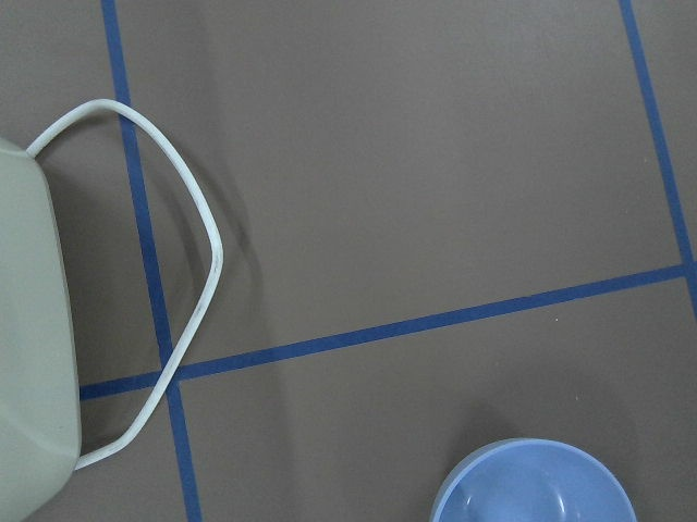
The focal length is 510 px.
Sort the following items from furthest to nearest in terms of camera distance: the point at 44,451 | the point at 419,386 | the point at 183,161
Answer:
the point at 419,386 → the point at 183,161 → the point at 44,451

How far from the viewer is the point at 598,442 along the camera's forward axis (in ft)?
1.254

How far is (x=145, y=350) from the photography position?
14.18 inches

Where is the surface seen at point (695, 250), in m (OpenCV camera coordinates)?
(0.274, -0.010, 0.398)

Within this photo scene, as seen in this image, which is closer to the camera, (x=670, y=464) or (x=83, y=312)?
(x=83, y=312)

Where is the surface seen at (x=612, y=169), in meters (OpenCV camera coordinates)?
(0.208, -0.074, 0.397)

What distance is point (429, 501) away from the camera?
1.211 ft

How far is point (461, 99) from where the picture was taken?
0.391 meters

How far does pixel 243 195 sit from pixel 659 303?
331 mm

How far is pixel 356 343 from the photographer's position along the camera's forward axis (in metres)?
0.372

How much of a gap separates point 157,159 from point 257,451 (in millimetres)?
225

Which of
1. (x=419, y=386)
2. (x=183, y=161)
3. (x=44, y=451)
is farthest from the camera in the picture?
(x=419, y=386)

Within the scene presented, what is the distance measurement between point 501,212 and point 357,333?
0.471ft

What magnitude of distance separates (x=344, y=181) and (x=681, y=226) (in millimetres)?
269

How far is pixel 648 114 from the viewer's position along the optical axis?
0.403 meters

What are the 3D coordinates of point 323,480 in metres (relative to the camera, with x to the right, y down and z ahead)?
(-0.018, 0.156, 0.363)

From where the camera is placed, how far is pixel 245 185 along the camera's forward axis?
1.227 feet

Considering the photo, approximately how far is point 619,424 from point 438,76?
0.301 meters

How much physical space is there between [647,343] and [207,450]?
0.340 metres

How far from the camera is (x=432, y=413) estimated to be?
1.225 ft

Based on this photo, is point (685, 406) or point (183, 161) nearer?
point (183, 161)

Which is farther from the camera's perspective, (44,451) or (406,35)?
(406,35)

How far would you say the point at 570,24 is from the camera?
0.403 meters
